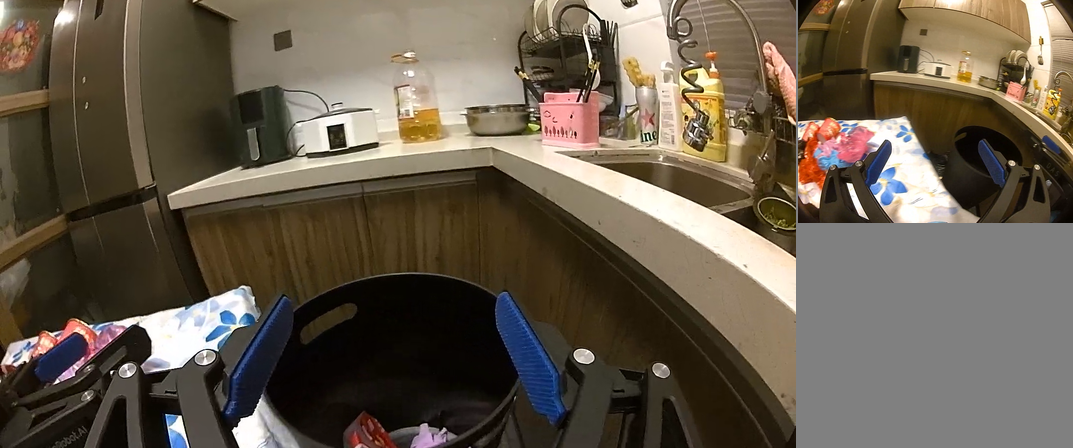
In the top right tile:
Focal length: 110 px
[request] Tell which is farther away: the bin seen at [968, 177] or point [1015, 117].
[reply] point [1015, 117]
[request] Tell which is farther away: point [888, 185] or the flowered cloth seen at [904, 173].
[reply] the flowered cloth seen at [904, 173]
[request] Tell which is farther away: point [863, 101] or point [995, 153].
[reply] point [863, 101]
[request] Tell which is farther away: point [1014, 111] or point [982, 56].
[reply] point [982, 56]
